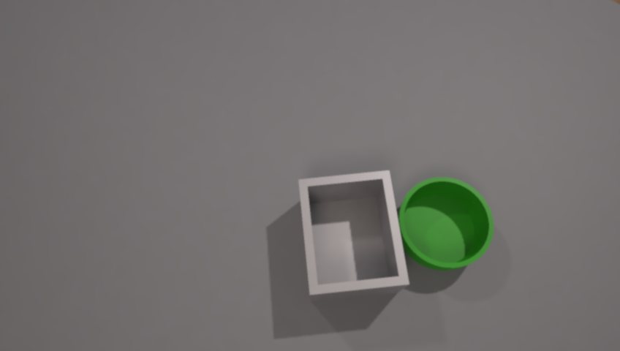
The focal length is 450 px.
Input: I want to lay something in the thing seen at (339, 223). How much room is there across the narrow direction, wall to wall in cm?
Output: about 5.0 cm
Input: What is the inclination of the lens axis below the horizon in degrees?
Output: about 69°
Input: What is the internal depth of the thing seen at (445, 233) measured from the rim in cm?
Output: about 2.4 cm
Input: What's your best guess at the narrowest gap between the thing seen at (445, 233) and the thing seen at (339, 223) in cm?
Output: about 0.4 cm
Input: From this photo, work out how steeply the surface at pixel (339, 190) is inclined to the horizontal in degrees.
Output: about 90°
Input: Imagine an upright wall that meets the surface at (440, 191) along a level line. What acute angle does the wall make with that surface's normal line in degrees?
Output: about 80°
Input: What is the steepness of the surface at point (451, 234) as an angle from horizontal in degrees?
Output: about 0°
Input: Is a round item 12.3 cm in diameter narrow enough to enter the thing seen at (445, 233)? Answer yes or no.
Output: no
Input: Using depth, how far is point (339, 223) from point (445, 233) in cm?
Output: about 7.7 cm
